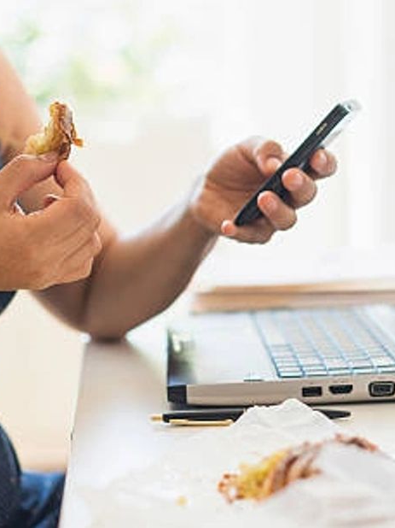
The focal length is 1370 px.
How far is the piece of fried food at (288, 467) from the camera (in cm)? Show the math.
Endpoints: (222, 496), (361, 437)
Actual size: about 8.5 cm
Apparent size = sqrt((361 - 222)^2 + (496 - 437)^2) = 151 px
Distance = focal length * actual size / apparent size = 1370 * 8.5 / 151 = 77.1 cm
